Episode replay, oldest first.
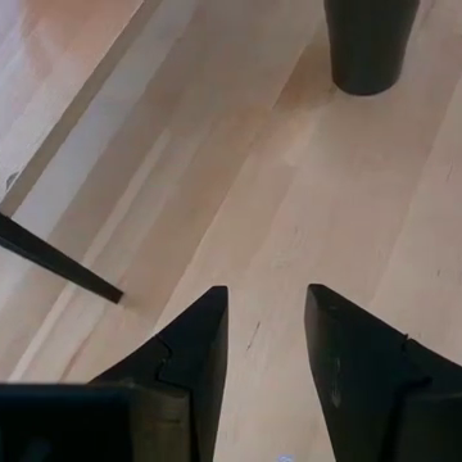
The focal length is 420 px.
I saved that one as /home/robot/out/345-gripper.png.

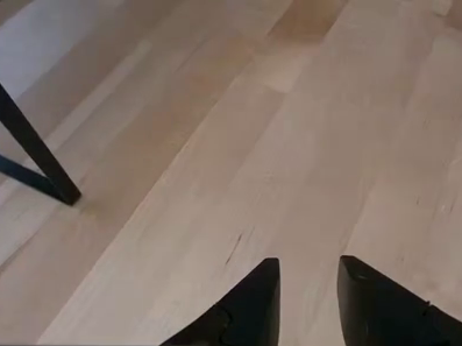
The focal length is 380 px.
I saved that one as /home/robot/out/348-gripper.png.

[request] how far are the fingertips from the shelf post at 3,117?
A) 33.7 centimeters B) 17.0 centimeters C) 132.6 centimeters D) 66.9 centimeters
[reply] B) 17.0 centimeters
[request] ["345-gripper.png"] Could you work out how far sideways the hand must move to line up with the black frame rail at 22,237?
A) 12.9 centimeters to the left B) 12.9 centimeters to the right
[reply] A) 12.9 centimeters to the left
